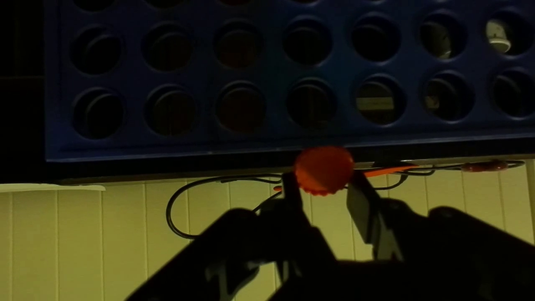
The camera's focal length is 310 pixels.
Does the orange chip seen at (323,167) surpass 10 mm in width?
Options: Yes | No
Yes
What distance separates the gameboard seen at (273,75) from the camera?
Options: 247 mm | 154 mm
154 mm
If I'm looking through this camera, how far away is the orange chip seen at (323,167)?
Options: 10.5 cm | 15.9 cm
15.9 cm
